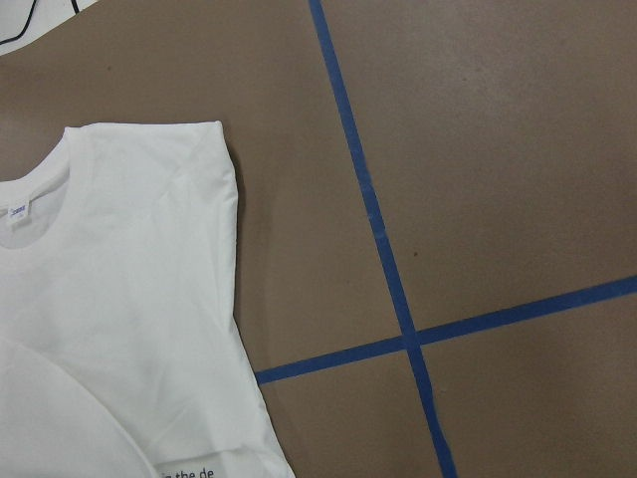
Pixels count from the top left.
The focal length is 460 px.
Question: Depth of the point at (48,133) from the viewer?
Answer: roughly 47.6 cm

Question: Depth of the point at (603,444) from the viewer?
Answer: roughly 27.9 cm

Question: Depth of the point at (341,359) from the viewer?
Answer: roughly 34.1 cm

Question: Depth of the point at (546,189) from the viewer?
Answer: roughly 30.5 cm

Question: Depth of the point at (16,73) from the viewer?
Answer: roughly 50.3 cm

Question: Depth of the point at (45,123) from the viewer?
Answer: roughly 47.9 cm

